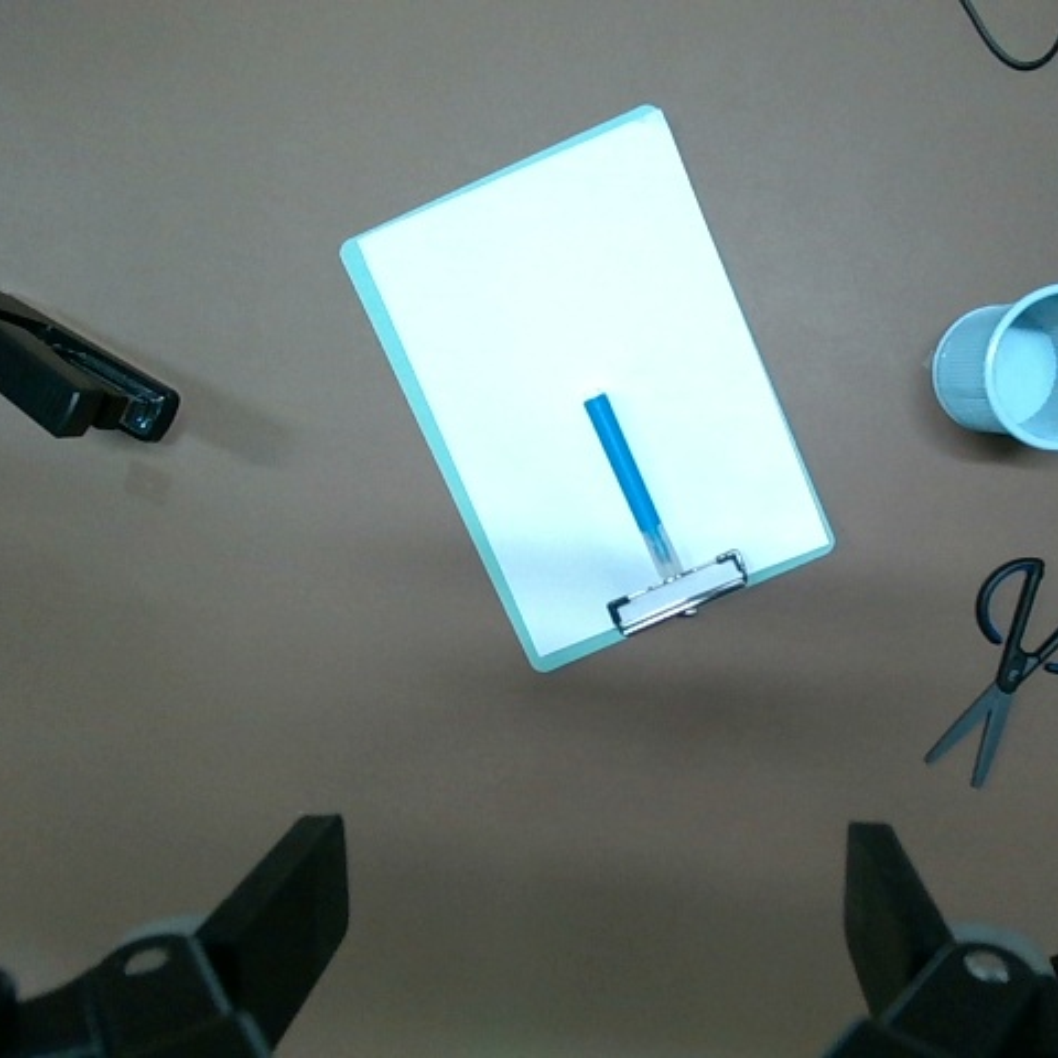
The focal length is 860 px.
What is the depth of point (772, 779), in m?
0.593
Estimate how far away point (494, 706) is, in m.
0.587
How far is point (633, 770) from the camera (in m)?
0.593
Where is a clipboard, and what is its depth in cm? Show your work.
Pixel: (563, 281)
Edges: (437, 462), (745, 324)
Span in pixels = sqrt((745 - 437)**2 + (462 - 324)**2) = 338 px
Real span ~ 22.0 cm
Distance = focal length * real span / span in pixels = 860 * 22.0 / 338 = 56.0 cm
